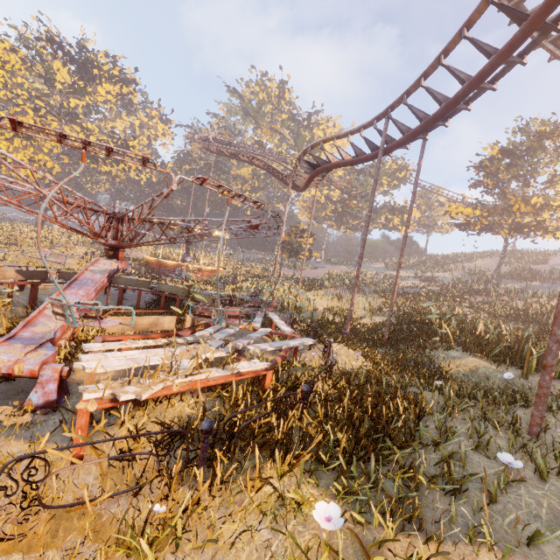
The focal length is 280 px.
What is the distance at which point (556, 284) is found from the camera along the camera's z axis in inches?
1215

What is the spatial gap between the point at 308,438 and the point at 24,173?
41.0 m

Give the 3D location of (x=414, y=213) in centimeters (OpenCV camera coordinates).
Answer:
(2380, -1186, 4962)

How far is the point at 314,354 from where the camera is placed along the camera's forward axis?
31.8 ft

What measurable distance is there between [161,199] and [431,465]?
19.5 feet

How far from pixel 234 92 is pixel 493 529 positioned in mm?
69495

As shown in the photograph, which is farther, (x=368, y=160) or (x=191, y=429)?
(x=368, y=160)

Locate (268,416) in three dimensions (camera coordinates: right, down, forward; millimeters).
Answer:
(-188, 2180, 4457)

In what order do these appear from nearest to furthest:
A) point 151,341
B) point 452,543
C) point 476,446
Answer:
point 452,543 → point 476,446 → point 151,341

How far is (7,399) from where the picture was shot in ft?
14.1

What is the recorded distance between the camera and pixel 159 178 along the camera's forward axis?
7450 centimetres

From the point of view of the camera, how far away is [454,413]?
198 inches

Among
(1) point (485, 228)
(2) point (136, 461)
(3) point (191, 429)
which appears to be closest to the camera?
(2) point (136, 461)

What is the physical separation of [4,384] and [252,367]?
4125 mm

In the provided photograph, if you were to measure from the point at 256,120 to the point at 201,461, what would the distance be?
7155cm

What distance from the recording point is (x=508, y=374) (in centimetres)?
804

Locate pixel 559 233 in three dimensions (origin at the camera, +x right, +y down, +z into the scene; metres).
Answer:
(25.88, -4.33, 25.92)

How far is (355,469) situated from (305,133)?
213ft

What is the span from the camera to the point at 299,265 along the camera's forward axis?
171ft

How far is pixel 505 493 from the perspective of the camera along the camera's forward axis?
11.2 ft

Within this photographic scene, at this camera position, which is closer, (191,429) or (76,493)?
(76,493)

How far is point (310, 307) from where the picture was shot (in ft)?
67.6

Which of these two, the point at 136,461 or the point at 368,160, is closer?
the point at 136,461
